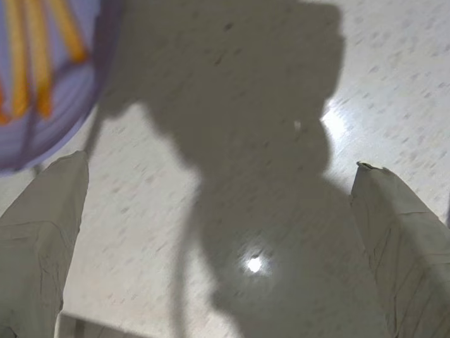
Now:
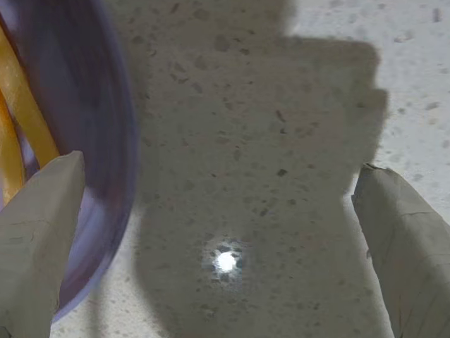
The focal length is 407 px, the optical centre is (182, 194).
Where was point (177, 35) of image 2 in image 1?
out of view
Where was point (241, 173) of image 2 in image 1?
[194, 37]
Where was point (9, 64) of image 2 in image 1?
out of view
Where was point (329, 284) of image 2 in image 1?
[269, 130]
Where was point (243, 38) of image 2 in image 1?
out of view
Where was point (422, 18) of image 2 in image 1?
out of view
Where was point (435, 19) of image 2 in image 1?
out of view
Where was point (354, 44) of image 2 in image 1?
out of view
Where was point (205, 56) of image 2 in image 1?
out of view
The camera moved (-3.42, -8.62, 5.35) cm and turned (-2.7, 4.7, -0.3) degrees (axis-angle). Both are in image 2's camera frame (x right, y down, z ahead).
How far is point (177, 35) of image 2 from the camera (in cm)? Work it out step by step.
In image 1: out of view, so can't triangulate
Estimated depth ≈ 14.1 cm
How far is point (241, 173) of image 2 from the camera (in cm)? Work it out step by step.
In image 1: (194, 37)
Lens distortion: small
Without the rotation = (194, 37) rotated by (2.7, -4.7, 0.3) degrees = (161, 14)
Parallax in y = 14 - 173 = -159 px
Pixels from centre = 14 - 194 = -180 px
Depth = (focal length · move down - pixels from centre · move ahead) / parallax = (407 · (-8.62) - (-180) · 5.35) / (-159) = (-3508.34 - (-963)) / (-159) = -2545.34 / (-159) = 16.0 cm
